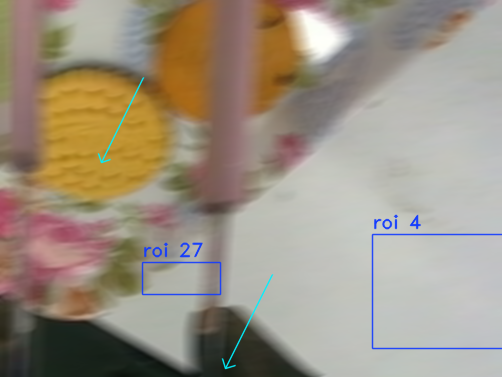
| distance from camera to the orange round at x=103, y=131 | 23.3 centimetres |
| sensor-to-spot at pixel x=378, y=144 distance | 26.1 centimetres |
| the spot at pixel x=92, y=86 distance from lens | 22.3 centimetres |
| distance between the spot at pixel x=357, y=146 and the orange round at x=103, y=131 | 8.4 centimetres |
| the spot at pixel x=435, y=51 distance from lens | 24.2 centimetres |
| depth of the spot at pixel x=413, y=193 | 27.6 centimetres |
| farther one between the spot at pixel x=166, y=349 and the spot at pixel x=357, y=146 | the spot at pixel x=166, y=349 |
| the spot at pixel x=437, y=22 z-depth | 21.8 centimetres |
